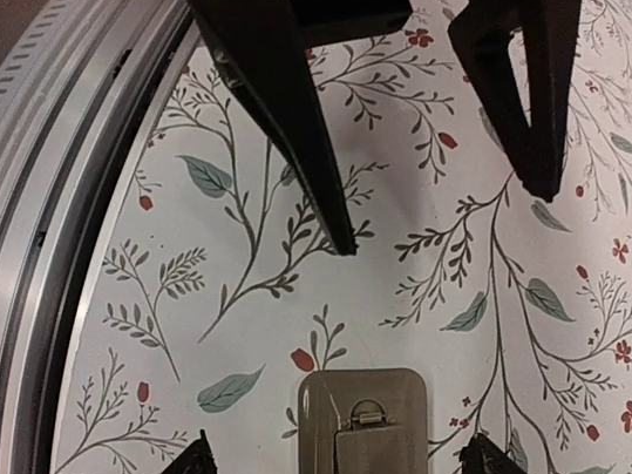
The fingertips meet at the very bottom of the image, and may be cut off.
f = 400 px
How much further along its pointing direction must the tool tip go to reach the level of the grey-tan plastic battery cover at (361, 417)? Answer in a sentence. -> Counting only the direction the gripper points, the grey-tan plastic battery cover at (361, 417) is ahead of the jaw tips by 31 millimetres.
